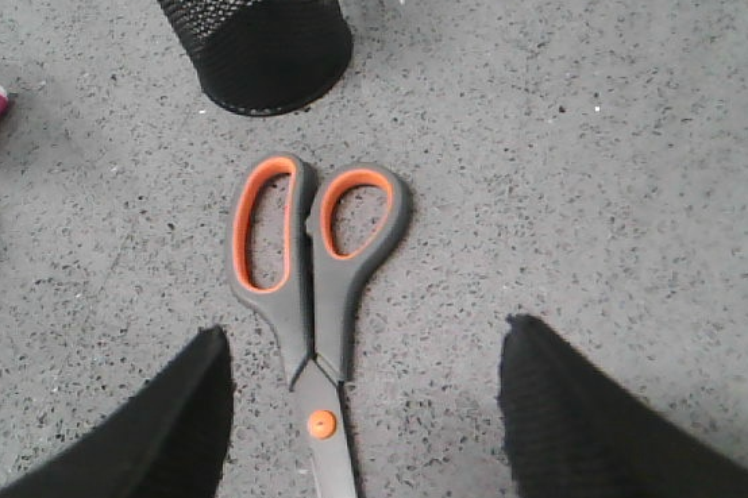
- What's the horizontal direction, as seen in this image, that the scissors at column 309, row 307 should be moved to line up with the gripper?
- Right.
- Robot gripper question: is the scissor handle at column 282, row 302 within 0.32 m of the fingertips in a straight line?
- Yes.
